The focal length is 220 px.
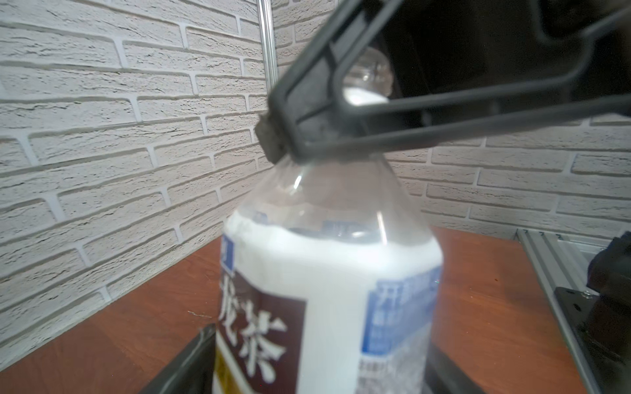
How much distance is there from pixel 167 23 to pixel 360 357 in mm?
669

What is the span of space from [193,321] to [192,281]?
10.9cm

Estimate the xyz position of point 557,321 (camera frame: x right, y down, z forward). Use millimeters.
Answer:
(378, 168, 337)

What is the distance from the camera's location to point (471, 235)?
1.797 ft

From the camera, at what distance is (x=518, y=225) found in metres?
0.546

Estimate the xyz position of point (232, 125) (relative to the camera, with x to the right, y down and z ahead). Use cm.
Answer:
(-23.4, -21.7, 66.3)

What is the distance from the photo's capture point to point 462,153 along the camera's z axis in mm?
549

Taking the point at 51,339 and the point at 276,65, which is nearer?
the point at 51,339

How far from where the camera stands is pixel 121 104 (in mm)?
438

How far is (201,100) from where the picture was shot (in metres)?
0.568

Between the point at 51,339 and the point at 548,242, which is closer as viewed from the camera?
the point at 51,339

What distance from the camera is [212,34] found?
22.16 inches

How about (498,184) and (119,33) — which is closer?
(119,33)

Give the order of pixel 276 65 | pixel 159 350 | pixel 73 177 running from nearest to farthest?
pixel 159 350 → pixel 73 177 → pixel 276 65

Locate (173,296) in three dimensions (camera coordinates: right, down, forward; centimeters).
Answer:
(-27.5, 17.6, 44.4)

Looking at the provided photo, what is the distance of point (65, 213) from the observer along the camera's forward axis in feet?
1.294

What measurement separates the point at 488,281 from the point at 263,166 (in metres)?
0.683

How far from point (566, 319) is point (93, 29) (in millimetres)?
894

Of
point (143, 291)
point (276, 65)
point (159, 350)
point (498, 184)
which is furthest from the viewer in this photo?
point (276, 65)

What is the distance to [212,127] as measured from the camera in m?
0.607

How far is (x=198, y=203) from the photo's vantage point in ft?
1.996

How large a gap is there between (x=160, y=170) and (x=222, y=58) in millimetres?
327

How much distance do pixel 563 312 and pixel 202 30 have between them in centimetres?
88.3
